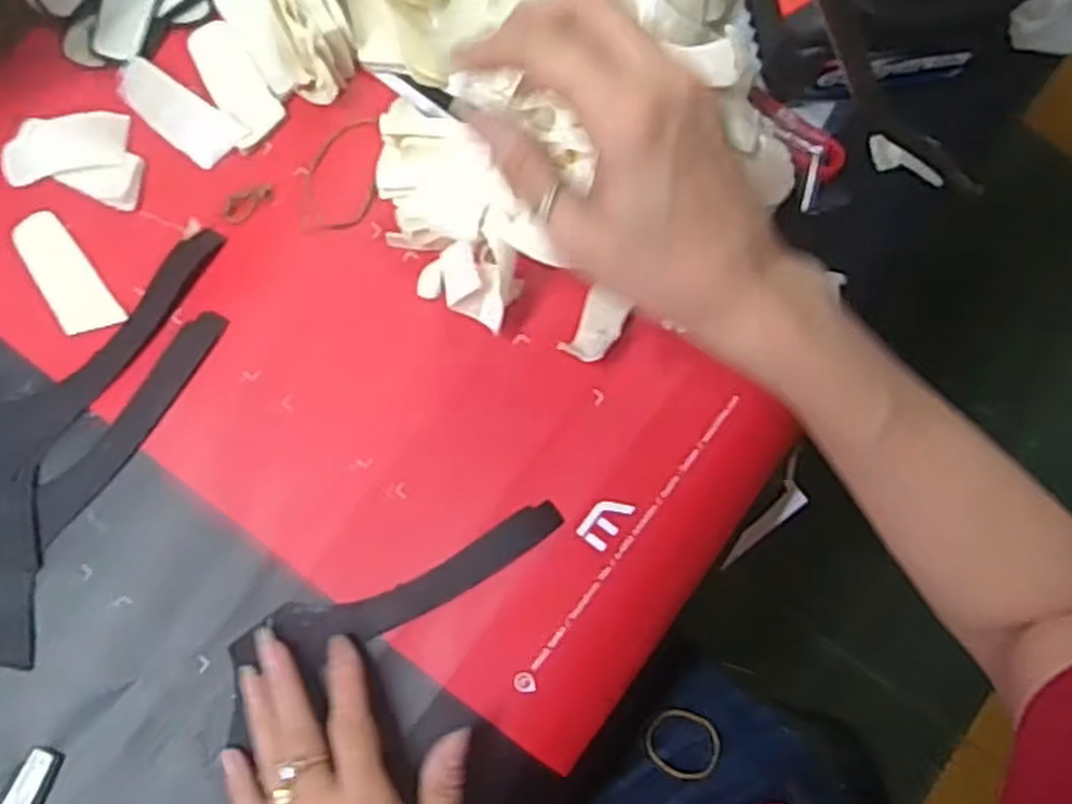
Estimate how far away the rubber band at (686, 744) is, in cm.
54.5
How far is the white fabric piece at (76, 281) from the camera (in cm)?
43.1
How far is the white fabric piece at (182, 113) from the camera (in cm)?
44.0
